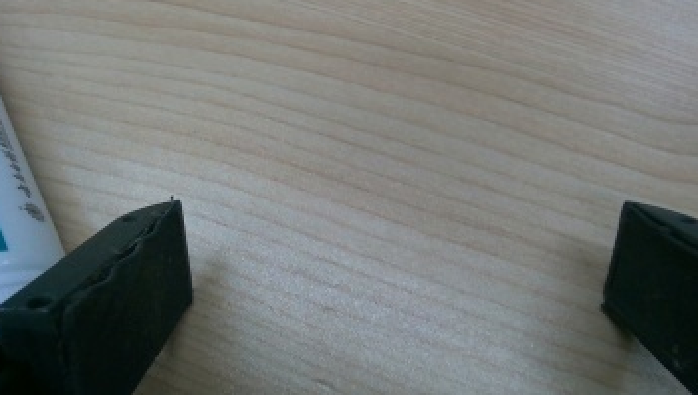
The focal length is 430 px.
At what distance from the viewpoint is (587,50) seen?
0.415ft

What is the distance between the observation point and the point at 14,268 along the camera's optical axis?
80 millimetres

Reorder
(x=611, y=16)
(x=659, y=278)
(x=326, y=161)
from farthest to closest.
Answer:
(x=611, y=16)
(x=326, y=161)
(x=659, y=278)

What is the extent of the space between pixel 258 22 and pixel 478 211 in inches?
3.47

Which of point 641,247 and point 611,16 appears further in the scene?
point 611,16

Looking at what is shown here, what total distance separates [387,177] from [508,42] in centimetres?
6.0

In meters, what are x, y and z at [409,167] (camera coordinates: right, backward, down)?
(0.016, -0.110, -0.008)

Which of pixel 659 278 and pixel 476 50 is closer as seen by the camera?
pixel 659 278

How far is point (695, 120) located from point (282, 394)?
0.127 m

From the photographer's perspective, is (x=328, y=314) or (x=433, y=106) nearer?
(x=328, y=314)

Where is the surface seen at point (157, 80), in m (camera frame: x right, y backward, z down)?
(-0.055, -0.125, -0.034)

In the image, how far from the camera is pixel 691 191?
0.348 feet

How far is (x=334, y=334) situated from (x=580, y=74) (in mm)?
100

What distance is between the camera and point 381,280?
0.321 feet

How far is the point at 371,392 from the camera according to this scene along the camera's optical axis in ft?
0.289

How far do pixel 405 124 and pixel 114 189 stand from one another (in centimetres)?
7.7

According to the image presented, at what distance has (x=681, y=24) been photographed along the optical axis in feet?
0.428

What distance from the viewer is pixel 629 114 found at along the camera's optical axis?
11.6 centimetres

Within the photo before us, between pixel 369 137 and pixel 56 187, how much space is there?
0.265ft

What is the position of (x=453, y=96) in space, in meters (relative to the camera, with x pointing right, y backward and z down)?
(0.029, -0.120, -0.028)

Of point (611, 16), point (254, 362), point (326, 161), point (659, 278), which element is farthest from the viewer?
point (611, 16)

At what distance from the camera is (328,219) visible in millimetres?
105

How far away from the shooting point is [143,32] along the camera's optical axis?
133 mm
